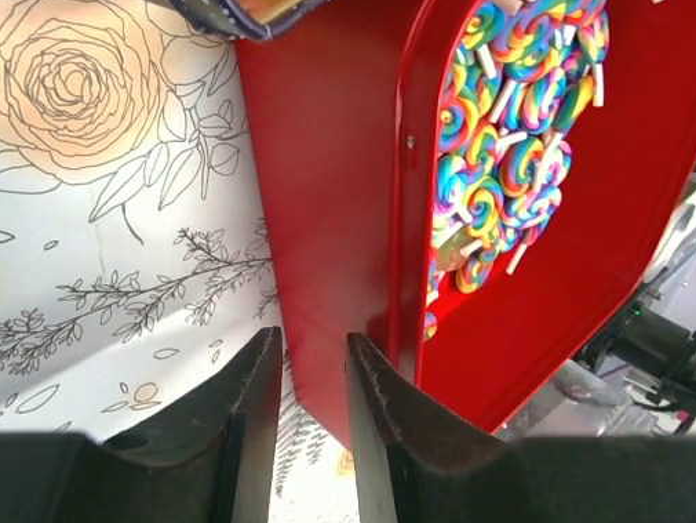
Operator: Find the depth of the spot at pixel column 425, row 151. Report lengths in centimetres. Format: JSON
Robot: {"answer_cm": 9.9}
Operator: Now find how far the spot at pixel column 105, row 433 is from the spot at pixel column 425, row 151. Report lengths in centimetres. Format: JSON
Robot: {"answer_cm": 12.4}
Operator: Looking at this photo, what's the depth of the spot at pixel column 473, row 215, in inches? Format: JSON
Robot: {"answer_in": 8.9}
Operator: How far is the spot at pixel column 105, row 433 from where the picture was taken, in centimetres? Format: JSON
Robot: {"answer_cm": 15.4}
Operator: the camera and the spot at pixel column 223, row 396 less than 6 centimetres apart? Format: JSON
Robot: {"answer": false}
